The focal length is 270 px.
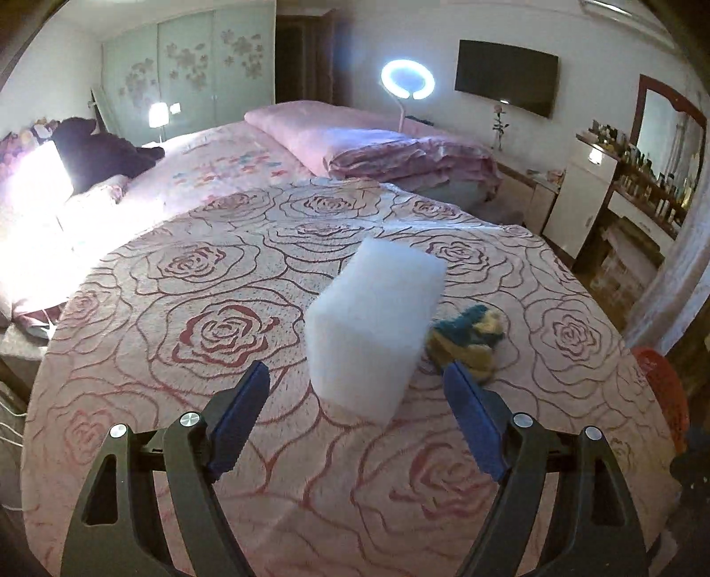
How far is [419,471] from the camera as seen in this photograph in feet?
0.403

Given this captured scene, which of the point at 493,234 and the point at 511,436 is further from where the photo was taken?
the point at 493,234

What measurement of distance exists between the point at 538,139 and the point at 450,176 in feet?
4.416

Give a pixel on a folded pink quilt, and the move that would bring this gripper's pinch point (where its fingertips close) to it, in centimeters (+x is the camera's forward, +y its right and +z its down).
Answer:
(399, 151), offset (62.6, 13.7, -47.8)

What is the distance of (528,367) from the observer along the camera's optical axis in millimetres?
174

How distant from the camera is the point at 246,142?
3.755 ft

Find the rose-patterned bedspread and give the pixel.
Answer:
(213, 337)

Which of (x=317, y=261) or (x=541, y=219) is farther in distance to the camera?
(x=541, y=219)

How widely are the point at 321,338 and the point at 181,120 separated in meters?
3.717

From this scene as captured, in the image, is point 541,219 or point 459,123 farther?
point 459,123

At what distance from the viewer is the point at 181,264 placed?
0.738ft

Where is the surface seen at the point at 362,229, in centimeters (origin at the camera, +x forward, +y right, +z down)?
(29.0, 0.8, -7.1)

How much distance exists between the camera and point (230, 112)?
2605mm

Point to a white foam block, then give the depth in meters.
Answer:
(376,324), 0.095 meters

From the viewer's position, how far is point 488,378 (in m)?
0.167

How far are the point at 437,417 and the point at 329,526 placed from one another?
88 mm

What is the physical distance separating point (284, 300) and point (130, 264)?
7.57 inches

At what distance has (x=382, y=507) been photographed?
107mm

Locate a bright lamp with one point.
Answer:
(31, 187)

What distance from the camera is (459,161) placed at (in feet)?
2.927

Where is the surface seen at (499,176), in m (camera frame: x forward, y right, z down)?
(1.079, 0.684, -0.563)
